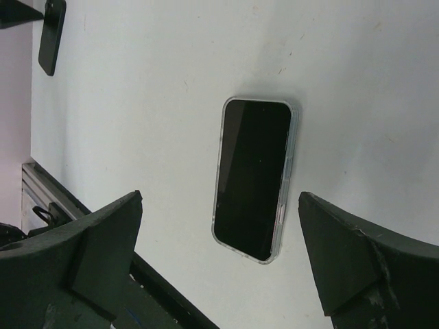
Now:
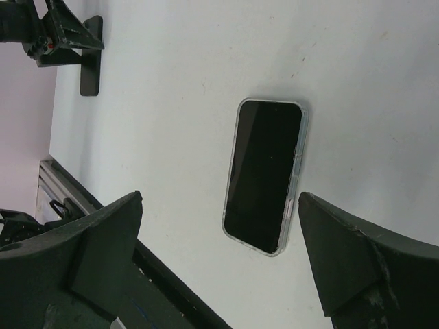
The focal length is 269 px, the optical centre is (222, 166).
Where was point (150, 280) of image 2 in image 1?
[142, 286]
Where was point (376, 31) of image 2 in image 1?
[369, 22]
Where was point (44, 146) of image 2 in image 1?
[25, 147]
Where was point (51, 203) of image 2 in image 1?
[34, 209]
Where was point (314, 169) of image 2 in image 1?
[306, 172]
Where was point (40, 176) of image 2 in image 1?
[23, 180]
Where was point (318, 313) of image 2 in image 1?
[314, 320]
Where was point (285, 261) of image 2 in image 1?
[278, 268]
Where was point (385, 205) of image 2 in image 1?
[382, 211]
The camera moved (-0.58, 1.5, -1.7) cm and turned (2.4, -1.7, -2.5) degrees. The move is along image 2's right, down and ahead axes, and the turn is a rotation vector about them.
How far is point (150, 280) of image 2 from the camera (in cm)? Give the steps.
In image 1: (142, 286)
Lens distortion: small
With the camera's turn undone = (142, 286) rotated by (-2.4, 1.7, 2.5) degrees = (144, 295)
Disparity in y = 295 - 280 = 15 px
Pixels from centre = 295 - 166 = 129 px
Depth = (focal length * move down - pixels from centre * move ahead) / disparity = (269 * 1.5 - 129 * (-1.7)) / 15 = (403.5 - (-219.3)) / 15 = 622.8 / 15 = 41.5 cm
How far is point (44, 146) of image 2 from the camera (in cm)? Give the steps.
In image 1: (25, 147)
Lens distortion: small
With the camera's turn undone = (25, 147) rotated by (-2.4, 1.7, 2.5) degrees = (38, 150)
Disparity in x = 38 - 44 = -6 px, too small to triangulate
Depth by eye ≈ 72.1 cm
